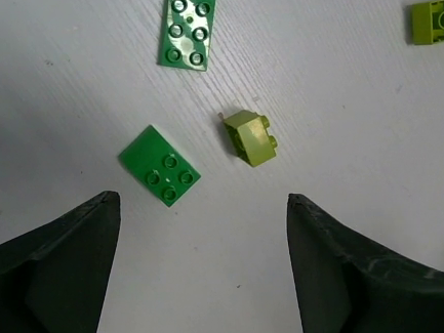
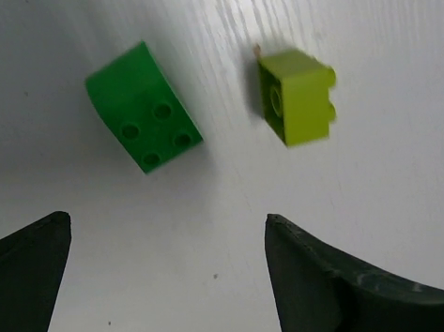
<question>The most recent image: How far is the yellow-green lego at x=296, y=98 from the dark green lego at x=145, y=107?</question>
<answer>6.1 cm</answer>
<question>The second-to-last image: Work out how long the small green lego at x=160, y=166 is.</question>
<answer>5.0 cm</answer>
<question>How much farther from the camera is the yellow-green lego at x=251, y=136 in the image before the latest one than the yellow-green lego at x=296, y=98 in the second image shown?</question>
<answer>12.5 cm</answer>
